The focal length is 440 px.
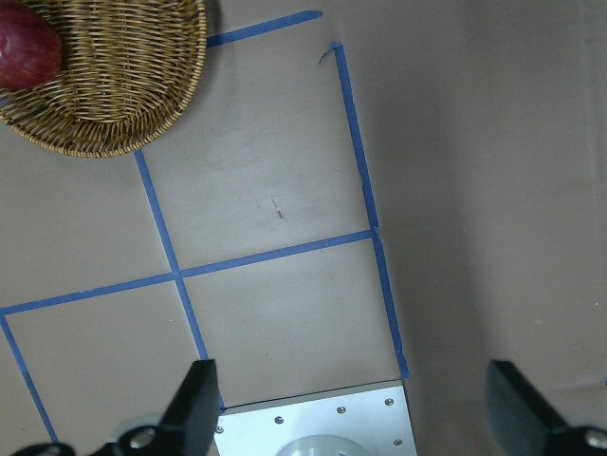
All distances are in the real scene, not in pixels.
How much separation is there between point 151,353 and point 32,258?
0.600 feet

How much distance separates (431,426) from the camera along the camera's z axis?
21.91 inches

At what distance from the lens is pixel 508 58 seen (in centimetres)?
44.9

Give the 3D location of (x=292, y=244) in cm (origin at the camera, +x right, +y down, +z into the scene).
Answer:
(-1.7, 2.0, 50.8)

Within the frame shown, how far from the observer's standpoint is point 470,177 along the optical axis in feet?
1.571

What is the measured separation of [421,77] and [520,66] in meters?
0.100

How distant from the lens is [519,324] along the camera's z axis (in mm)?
517

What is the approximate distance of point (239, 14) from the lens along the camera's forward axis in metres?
0.451

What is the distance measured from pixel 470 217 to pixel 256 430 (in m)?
0.377

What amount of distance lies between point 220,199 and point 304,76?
0.538 ft

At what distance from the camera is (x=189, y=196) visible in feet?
1.639

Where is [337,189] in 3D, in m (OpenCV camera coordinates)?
(0.033, -0.042, 0.490)

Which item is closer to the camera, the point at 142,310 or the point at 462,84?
the point at 462,84

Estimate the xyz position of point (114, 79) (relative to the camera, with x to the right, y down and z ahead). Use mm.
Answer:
(-204, -156, 462)

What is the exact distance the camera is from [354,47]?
1.487 ft

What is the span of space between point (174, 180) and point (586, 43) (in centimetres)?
45.6

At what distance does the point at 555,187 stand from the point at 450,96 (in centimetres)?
15.4

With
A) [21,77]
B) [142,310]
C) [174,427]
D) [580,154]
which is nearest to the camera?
[174,427]

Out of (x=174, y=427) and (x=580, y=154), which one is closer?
(x=174, y=427)

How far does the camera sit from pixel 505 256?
49.8 centimetres

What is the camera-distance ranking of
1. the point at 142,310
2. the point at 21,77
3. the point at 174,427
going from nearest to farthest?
the point at 174,427
the point at 21,77
the point at 142,310

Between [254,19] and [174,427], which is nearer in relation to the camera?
[174,427]

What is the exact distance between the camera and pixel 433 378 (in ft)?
1.772
